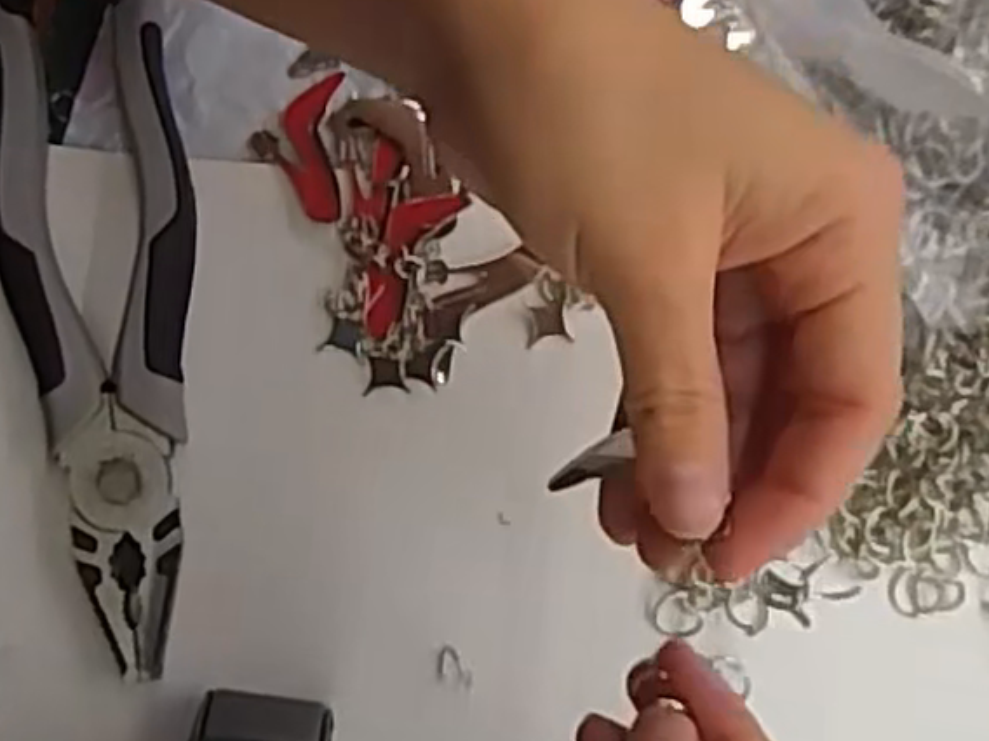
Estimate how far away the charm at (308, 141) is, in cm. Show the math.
Opposite edges: (327, 74), (323, 224)
Actual size ≈ 4.3 cm
Apparent size = √((327 - 323)² + (224 - 74)²) = 150 px
Focal length ≈ 1190 px
Distance from the camera = focal length · actual size / apparent size = 1190 · 4.3 / 150 = 34.1 cm
